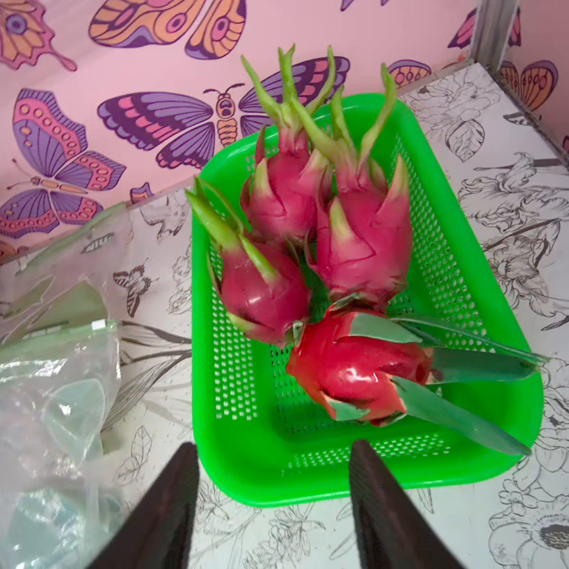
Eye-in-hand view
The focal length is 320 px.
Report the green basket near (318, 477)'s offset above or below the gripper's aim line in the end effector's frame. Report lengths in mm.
145 down

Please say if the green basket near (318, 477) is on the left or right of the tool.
right

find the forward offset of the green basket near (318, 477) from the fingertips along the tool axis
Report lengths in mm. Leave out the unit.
92

